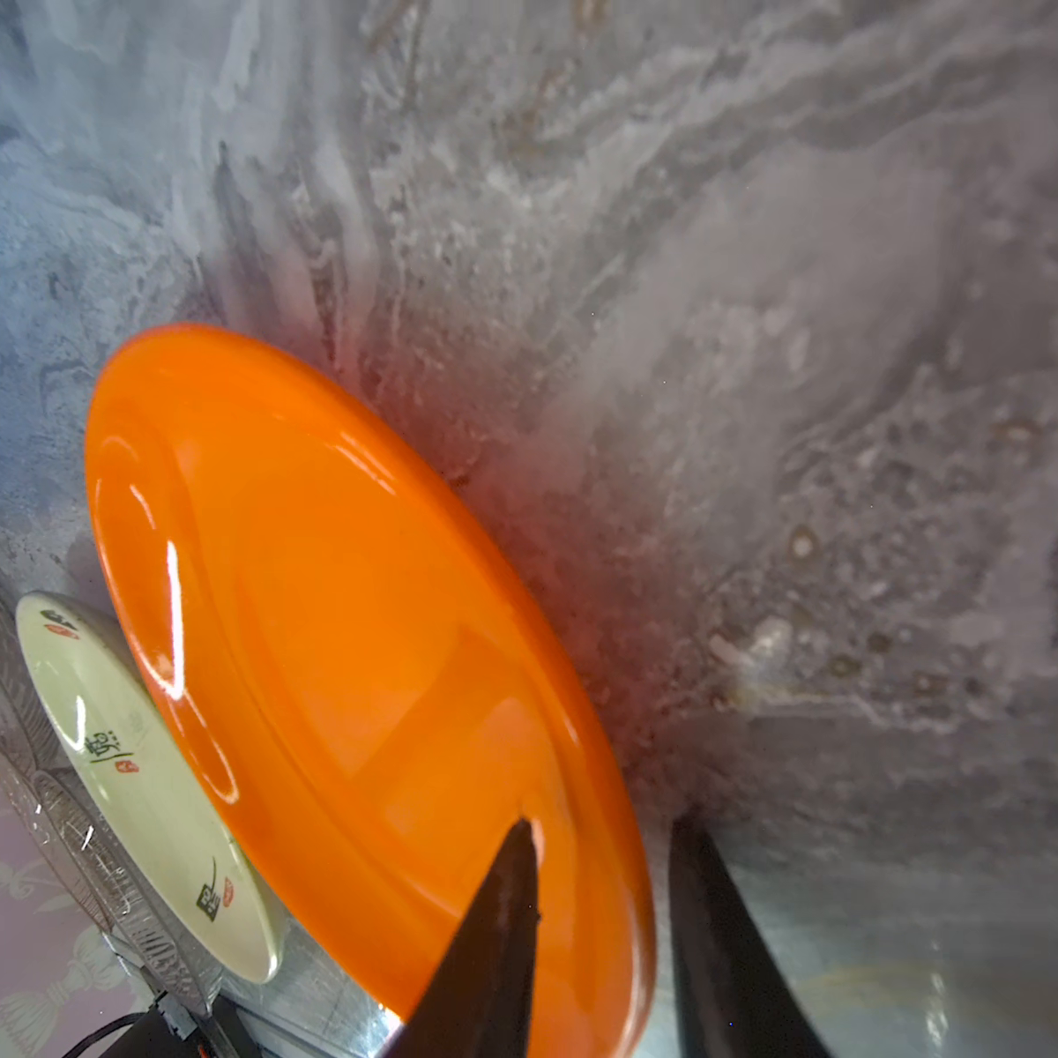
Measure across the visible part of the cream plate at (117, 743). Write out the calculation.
True size ≈ 15.2 cm
Opposite edges: (34, 592), (261, 981)
Apparent size = sqrt((261 - 34)^2 + (981 - 592)^2) = 450 px
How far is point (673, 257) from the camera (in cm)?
6.5
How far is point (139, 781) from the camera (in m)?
0.253
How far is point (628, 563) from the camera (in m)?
0.082
